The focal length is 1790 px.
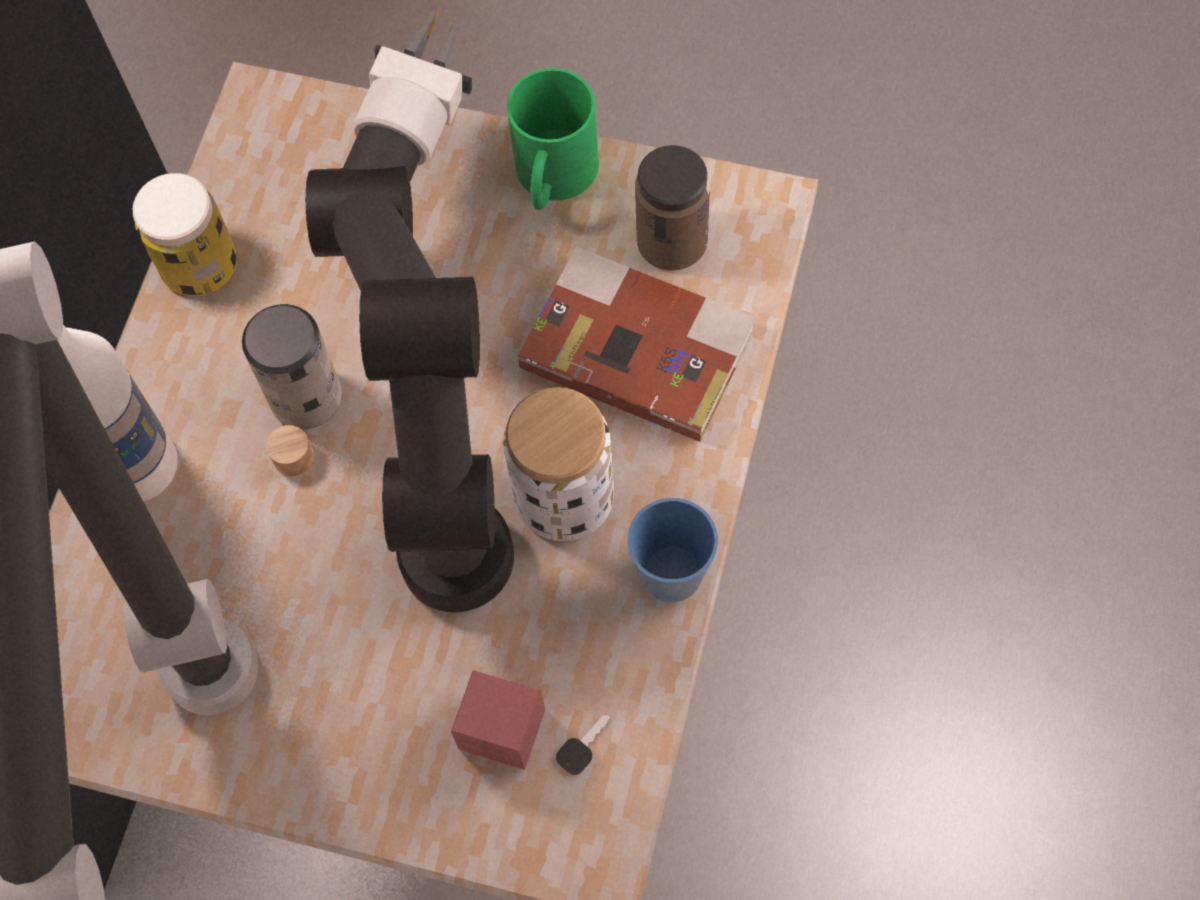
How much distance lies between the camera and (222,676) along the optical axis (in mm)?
1483

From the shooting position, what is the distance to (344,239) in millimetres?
1474

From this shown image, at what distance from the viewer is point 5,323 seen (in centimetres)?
105.5

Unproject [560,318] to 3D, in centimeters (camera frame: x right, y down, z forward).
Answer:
(-3.6, -11.9, 161.7)

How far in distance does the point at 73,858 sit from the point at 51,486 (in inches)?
36.04

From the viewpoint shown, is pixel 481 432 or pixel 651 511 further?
pixel 481 432

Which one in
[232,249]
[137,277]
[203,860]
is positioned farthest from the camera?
[203,860]

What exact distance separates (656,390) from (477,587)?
0.790ft

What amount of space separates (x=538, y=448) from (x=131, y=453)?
1.152 ft

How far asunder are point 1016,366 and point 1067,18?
63.3cm

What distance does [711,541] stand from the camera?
1.479 meters

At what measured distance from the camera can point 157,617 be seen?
1.349 m

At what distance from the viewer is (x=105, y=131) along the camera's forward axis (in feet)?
6.130

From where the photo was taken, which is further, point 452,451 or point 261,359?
point 261,359

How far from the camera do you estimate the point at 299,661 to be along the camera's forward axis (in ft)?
4.994

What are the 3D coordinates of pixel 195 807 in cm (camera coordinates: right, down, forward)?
(-33.3, 29.5, 147.5)

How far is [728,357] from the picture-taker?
159.5 cm
